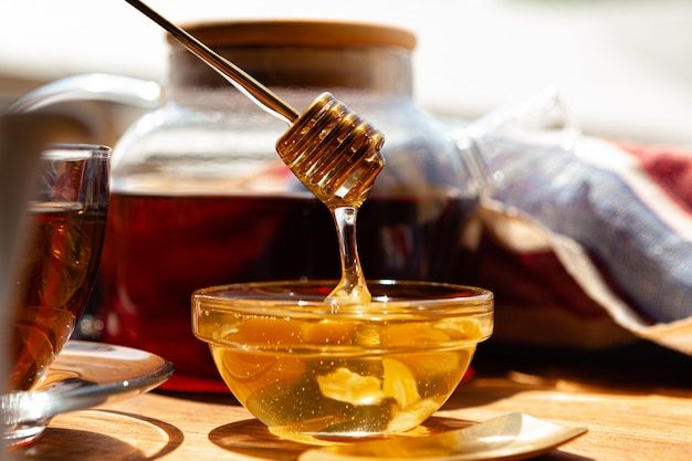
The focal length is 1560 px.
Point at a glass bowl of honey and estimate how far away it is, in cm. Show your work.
Pixel: (343, 353)
Edges: (212, 353), (491, 333)
Size in pixels = sqrt((491 - 212)^2 + (353 - 333)^2) = 280 px
Real size: about 8.3 cm
Distance from the camera = focal length * real size / size in pixels = 1560 * 8.3 / 280 = 46.2 cm
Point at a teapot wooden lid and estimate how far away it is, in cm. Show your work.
Pixel: (299, 33)
Edges: (168, 38), (413, 35)
Size in pixels = sqrt((413 - 168)^2 + (38 - 35)^2) = 245 px
Real size: about 9.3 cm
Distance from the camera = focal length * real size / size in pixels = 1560 * 9.3 / 245 = 59.2 cm
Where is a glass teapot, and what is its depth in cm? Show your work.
Pixel: (248, 190)
Edges: (105, 243), (437, 121)
Size in pixels = sqrt((437 - 105)^2 + (243 - 121)^2) = 354 px
Real size: about 13.4 cm
Distance from the camera = focal length * real size / size in pixels = 1560 * 13.4 / 354 = 59.1 cm
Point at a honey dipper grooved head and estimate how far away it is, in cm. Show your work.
Pixel: (333, 152)
Edges: (304, 112), (365, 197)
Size in pixels = sqrt((365 - 304)^2 + (197 - 112)^2) = 105 px
Real size: about 3.1 cm
Distance from the camera = focal length * real size / size in pixels = 1560 * 3.1 / 105 = 46.1 cm
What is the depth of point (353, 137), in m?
0.464
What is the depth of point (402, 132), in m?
0.612
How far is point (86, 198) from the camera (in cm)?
47.7
